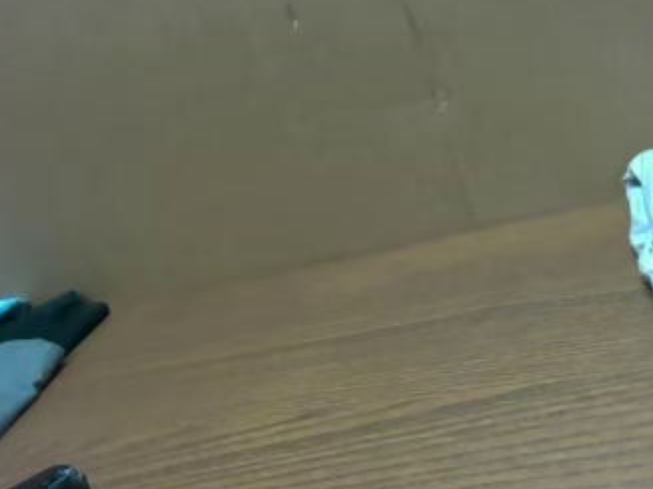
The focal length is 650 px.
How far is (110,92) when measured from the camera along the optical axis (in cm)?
66.0

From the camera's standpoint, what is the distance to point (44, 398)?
24.99 inches

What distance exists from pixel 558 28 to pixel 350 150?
0.214 metres

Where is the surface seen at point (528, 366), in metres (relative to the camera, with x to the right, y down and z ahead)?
(0.132, 0.079, 0.410)

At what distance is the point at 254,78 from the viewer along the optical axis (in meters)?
0.613

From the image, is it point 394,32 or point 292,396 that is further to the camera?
point 394,32

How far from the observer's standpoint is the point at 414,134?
0.599 metres

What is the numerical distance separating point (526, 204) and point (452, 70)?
0.144 meters

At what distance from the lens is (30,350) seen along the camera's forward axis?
69.1cm

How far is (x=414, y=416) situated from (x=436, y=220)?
10.61 inches

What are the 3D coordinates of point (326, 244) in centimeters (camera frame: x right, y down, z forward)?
(0.2, 0.0, 68.3)

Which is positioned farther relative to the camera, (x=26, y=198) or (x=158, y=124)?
(x=26, y=198)

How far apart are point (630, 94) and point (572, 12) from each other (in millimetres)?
85

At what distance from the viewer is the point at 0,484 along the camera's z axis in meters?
0.522

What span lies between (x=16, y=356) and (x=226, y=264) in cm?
22.8

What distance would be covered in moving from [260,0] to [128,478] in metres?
0.399

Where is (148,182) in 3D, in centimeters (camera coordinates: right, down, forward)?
(-18.3, -6.4, 70.3)

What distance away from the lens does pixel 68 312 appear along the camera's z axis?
0.773m

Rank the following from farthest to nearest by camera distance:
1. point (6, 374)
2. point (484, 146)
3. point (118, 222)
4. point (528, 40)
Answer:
1. point (118, 222)
2. point (6, 374)
3. point (484, 146)
4. point (528, 40)

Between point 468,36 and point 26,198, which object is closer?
point 468,36

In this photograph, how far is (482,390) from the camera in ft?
1.326

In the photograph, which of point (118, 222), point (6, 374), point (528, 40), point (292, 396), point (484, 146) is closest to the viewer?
point (292, 396)

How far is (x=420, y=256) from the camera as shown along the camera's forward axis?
2.031ft
